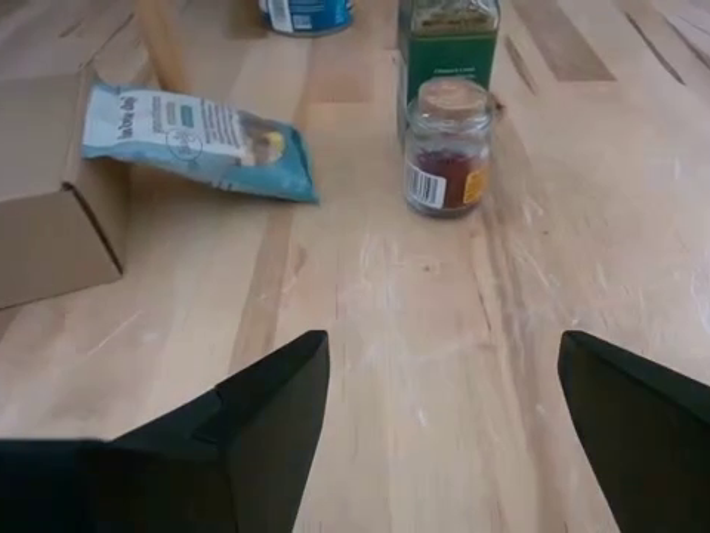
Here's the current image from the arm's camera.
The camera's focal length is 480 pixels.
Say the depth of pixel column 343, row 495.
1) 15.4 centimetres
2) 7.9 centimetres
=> 1
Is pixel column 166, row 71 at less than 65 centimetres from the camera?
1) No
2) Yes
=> 2
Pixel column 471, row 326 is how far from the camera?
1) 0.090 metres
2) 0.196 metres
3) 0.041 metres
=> 2
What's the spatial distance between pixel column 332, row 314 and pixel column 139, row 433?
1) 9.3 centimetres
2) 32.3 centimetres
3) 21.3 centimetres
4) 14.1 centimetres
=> 4
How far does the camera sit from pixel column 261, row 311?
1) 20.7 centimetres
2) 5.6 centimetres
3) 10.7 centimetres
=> 1
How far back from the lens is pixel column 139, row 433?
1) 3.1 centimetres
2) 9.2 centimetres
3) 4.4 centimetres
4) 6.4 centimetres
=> 4
